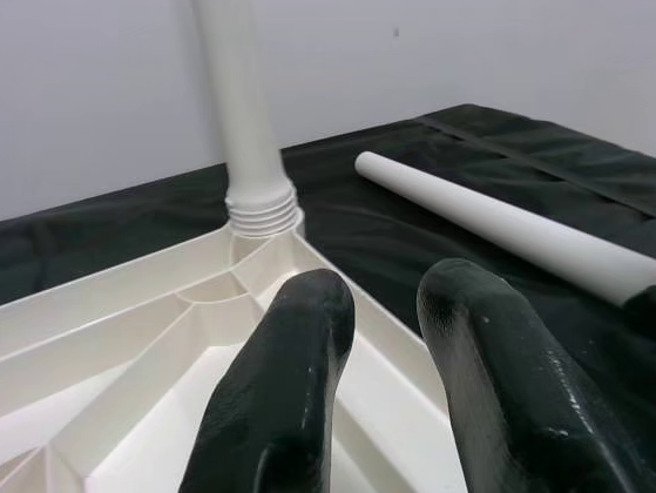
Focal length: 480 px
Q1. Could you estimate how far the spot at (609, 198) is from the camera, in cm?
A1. 43.2 centimetres

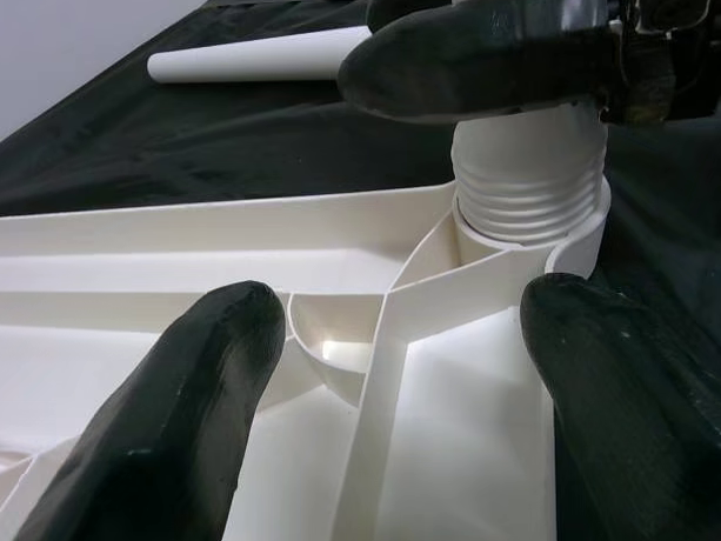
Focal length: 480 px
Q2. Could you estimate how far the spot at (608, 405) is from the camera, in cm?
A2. 6.8 centimetres

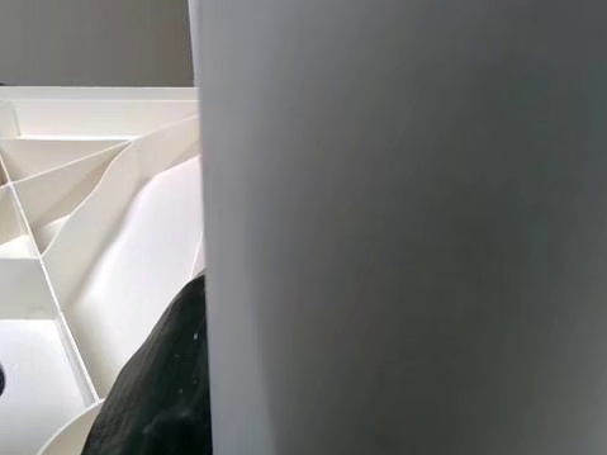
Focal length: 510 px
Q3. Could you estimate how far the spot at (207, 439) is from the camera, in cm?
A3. 6.5 centimetres

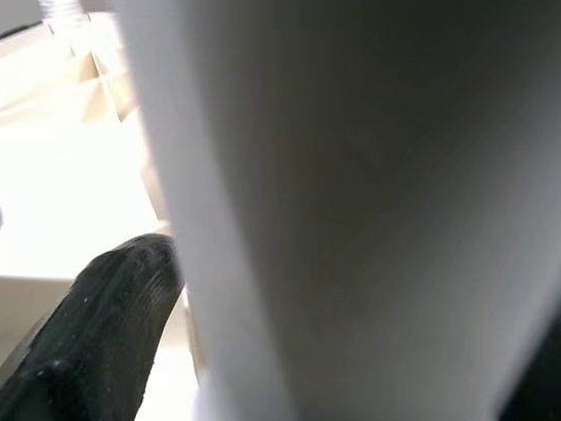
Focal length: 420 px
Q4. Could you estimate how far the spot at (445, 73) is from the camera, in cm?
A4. 3.9 centimetres

